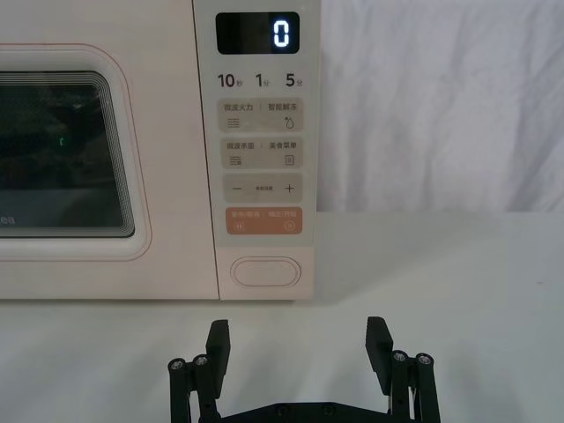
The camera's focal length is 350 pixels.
Measured along its longest side, the orange key at x=264, y=220 is about 5.9 cm.
The camera depth at the orange key at x=264, y=220 is 26.7 cm.
Measured in 3D, the distance from the orange key at x=264, y=220 to the button at x=266, y=272 is 4.7 cm.
